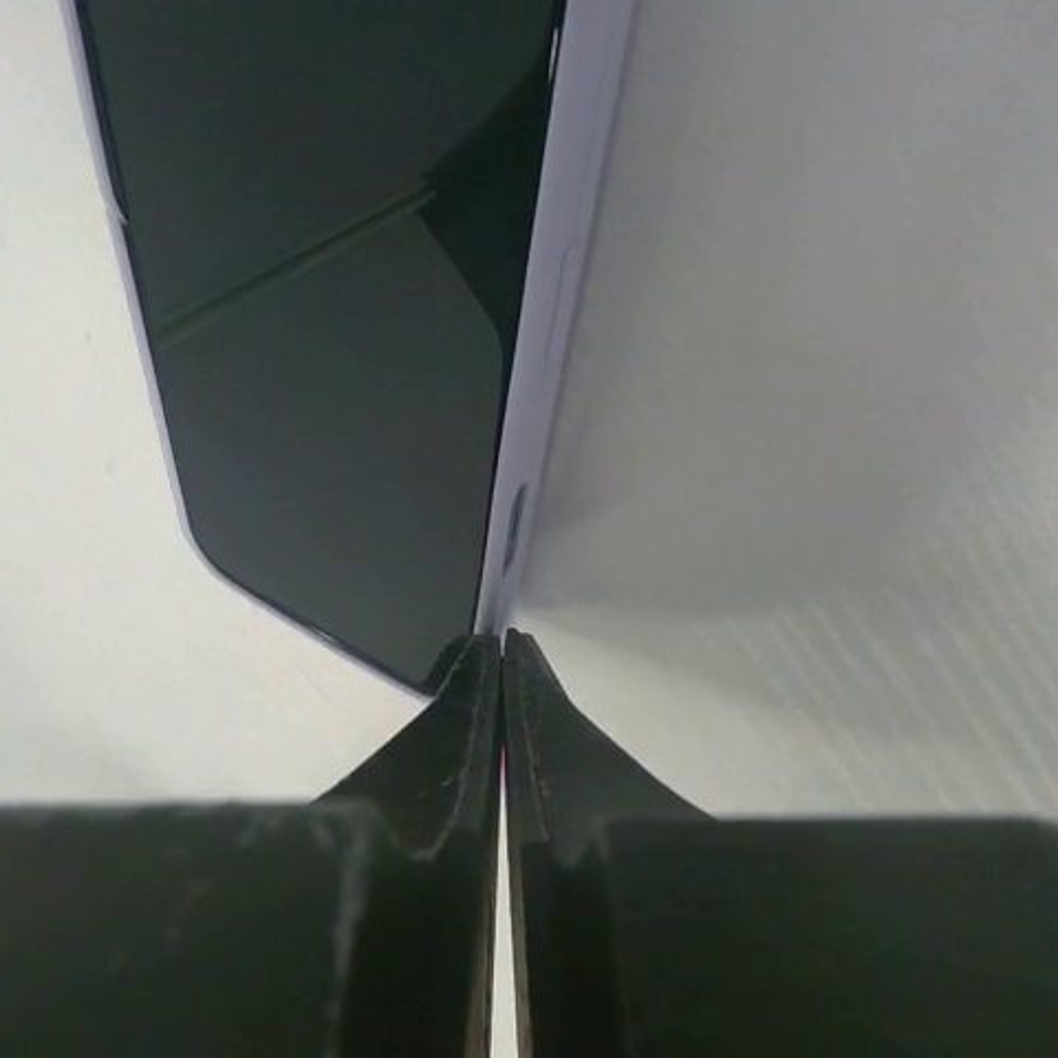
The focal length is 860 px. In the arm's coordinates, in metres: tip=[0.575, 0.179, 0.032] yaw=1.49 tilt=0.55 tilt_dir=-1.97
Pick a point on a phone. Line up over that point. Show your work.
Phone: pixel (320, 331)
Where the gripper would land: (538, 595)
Offset right in the image ~ -0.036 m
Offset up in the image ~ 0.047 m
Image right, in the arm's axes = (cos(yaw), sin(yaw)) = (cos(1.49), sin(1.49)) = (0.081, 0.997)
Image up, in the arm's axes = (-sin(yaw), cos(yaw)) = (-0.997, 0.081)
Move = offset right * image right + offset up * image up = -0.036 * (0.081, 0.997) + 0.047 * (-0.997, 0.081) = (-0.050, -0.032) m
New position = tip + move = (0.575, 0.179) + (-0.050, -0.032) = (0.525, 0.147) m
Distance to move = sqrt((-0.050)**2 + (-0.032)**2) = 0.059 m
Lined up already (within 0.02 m)? 0.059 >= 0.02, so no
